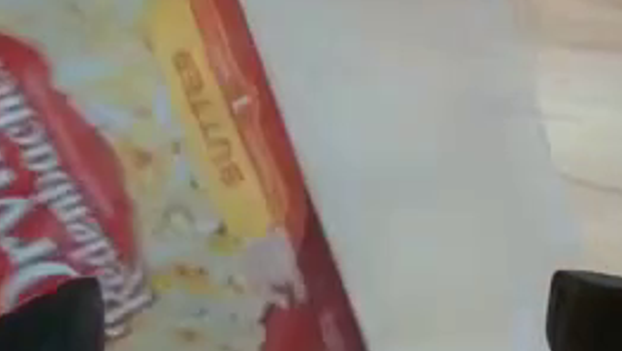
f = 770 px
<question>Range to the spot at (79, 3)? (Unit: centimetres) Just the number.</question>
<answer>15.2</answer>
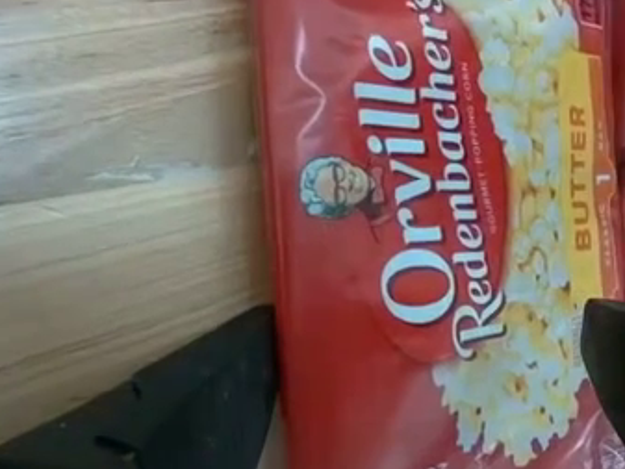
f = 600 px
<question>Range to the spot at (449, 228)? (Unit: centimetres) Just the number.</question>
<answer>12.2</answer>
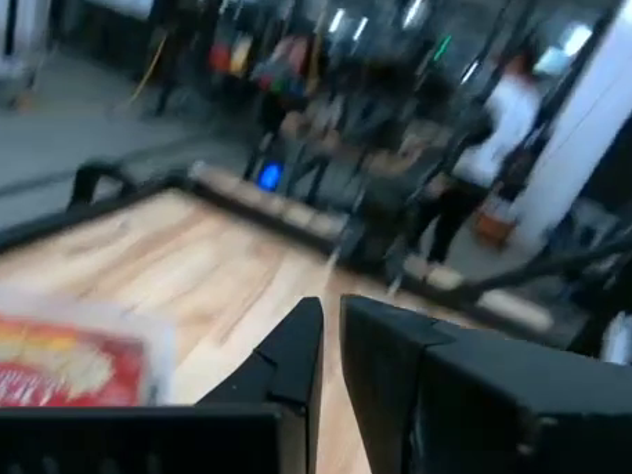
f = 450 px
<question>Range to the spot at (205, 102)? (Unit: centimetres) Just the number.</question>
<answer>345.1</answer>
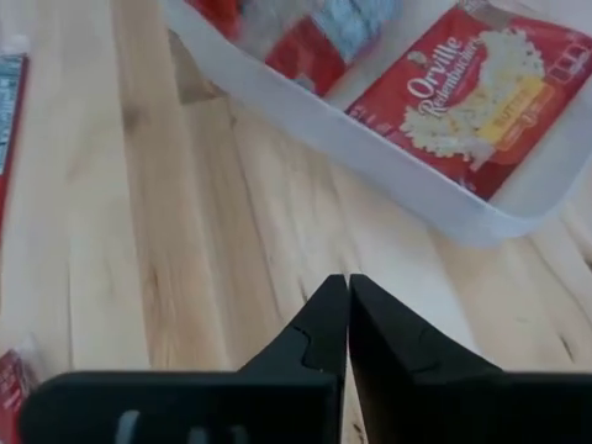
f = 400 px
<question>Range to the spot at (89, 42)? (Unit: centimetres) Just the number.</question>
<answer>32.8</answer>
